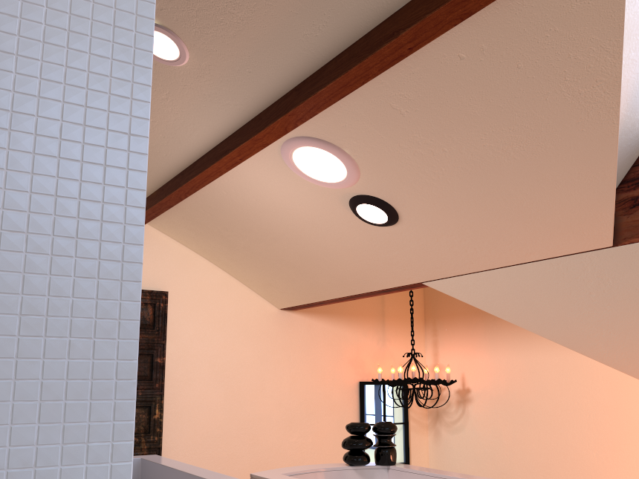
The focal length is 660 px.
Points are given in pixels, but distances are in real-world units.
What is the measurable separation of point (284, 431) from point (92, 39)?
413cm

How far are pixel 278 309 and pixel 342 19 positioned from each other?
2.82m

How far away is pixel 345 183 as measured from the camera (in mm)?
2883

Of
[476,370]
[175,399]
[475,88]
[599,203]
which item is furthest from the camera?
[476,370]

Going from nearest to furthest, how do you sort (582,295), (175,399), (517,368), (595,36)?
(595,36), (582,295), (175,399), (517,368)

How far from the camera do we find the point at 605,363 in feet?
9.28

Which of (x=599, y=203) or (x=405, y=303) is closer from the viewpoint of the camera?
(x=599, y=203)

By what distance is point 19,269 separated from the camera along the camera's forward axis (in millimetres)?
552

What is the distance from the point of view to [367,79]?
2.22 metres

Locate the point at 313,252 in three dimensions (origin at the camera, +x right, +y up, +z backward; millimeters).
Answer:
(-35, -71, -3636)

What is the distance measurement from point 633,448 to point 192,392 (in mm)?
2656

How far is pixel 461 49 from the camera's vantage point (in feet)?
6.63

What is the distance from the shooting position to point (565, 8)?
1.78 metres

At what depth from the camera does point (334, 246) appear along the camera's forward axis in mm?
3468

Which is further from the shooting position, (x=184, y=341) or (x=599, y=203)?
(x=184, y=341)

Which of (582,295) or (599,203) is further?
(582,295)

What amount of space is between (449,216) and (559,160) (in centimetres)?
62

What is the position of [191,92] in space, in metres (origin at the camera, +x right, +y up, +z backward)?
(-0.53, 0.60, -2.74)

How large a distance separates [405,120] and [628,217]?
2.98 feet

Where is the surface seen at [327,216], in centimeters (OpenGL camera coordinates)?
(4, 11, -323)

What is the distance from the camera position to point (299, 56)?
2.31 meters

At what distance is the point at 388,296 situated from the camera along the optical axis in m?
5.18
